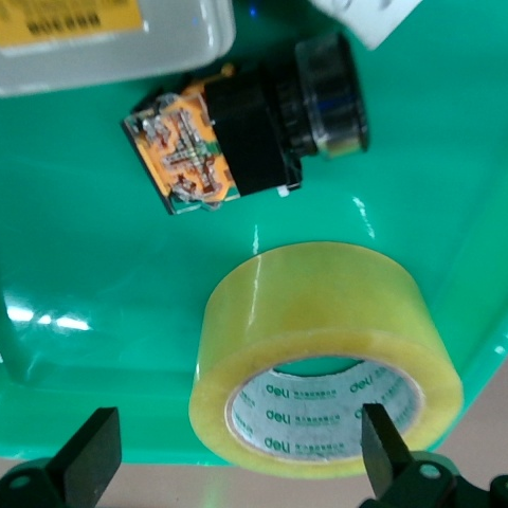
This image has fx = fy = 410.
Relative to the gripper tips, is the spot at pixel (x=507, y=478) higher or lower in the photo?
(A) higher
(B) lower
(B) lower
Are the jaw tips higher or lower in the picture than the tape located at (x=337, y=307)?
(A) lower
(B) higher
(A) lower
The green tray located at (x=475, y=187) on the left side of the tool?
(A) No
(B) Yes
(A) No
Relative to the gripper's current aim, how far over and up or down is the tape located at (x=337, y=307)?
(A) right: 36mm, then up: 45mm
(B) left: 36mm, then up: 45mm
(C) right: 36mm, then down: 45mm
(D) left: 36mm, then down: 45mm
(A) right: 36mm, then up: 45mm
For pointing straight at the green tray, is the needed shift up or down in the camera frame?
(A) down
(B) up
(B) up
